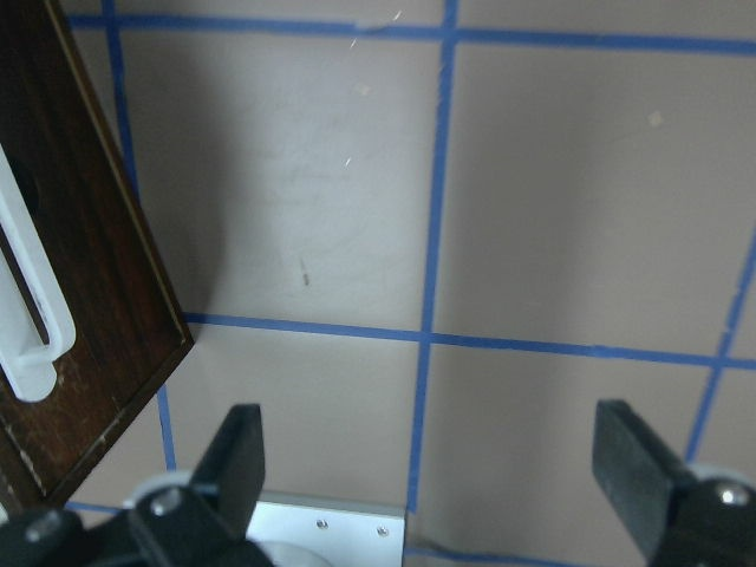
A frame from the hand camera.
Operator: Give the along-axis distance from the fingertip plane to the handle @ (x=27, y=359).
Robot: 12.6cm.
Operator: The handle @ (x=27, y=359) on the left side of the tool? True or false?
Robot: True.
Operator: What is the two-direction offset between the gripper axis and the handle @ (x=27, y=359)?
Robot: Left: 20.6cm, then down: 3.0cm.
